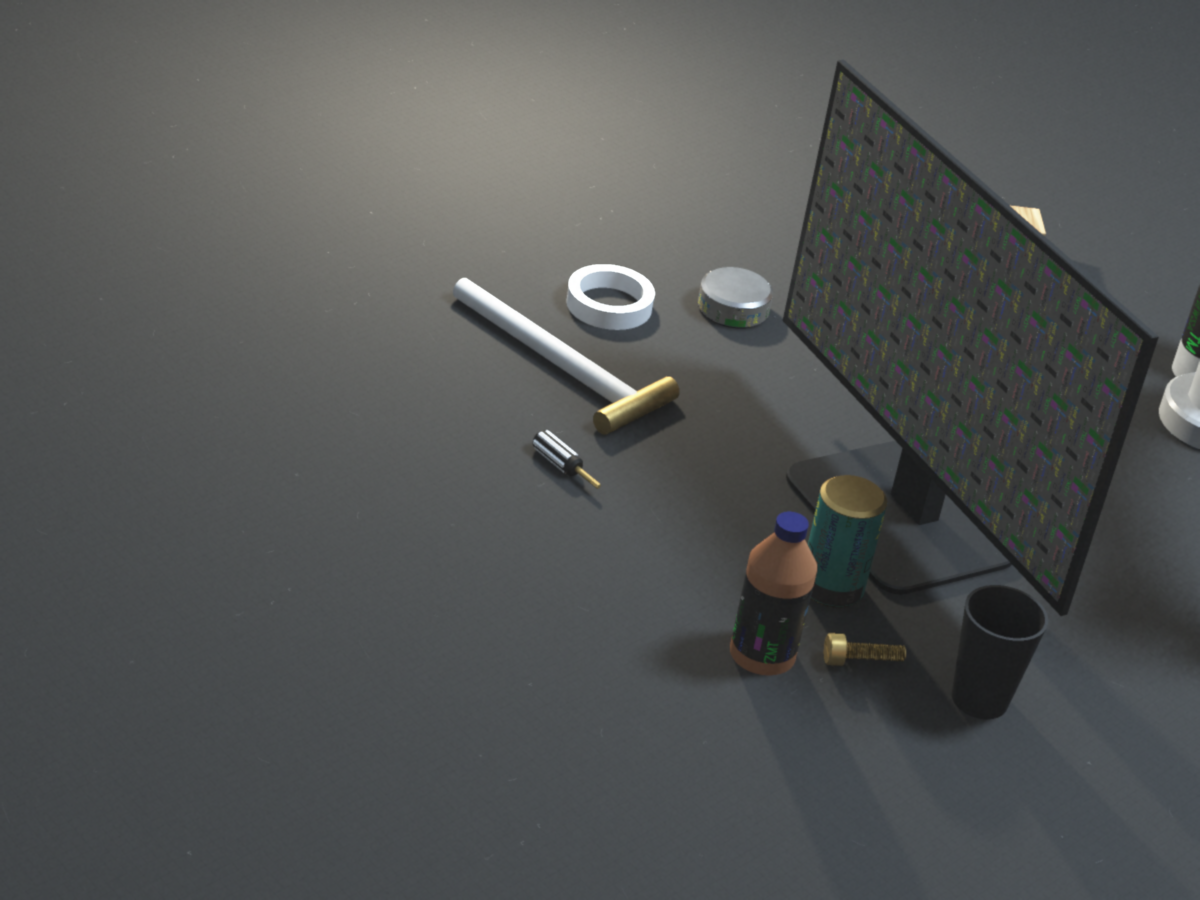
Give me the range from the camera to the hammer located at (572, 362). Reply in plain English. The distance from the camera to the hammer located at (572, 362) comes out to 254 centimetres.
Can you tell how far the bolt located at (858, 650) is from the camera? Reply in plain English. The bolt located at (858, 650) lies at roughly 222 centimetres from the camera.
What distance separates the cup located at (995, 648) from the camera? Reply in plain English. The camera sees the cup located at (995, 648) at a depth of 213 centimetres.
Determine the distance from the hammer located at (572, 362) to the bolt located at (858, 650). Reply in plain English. In the real scene, the hammer located at (572, 362) and the bolt located at (858, 650) are separated by 52 centimetres, point to point.
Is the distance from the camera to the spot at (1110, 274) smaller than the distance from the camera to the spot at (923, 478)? nope
